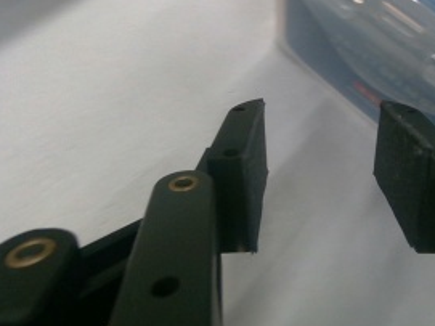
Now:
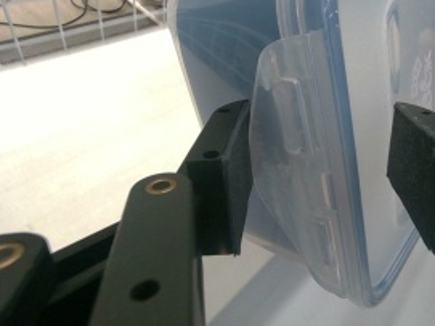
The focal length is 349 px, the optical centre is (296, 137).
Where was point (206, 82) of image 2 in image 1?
moved
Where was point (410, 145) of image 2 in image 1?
on the gripper
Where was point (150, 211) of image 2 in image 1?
on the gripper
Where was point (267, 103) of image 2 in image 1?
moved
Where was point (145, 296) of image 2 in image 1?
on the gripper
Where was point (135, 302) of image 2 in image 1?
on the gripper
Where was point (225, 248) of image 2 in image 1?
on the gripper
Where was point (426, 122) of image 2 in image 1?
on the gripper
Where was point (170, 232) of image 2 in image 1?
on the gripper
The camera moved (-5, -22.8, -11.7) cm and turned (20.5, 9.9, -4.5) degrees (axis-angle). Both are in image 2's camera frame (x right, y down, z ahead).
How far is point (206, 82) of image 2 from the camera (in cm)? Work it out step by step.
Match in image 1: it moved, so can't triangulate
Estimated depth ≈ 15.0 cm
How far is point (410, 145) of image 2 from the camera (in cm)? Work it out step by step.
Match in image 1: it moves with the camera, so can't triangulate
Estimated depth ≈ 10.0 cm
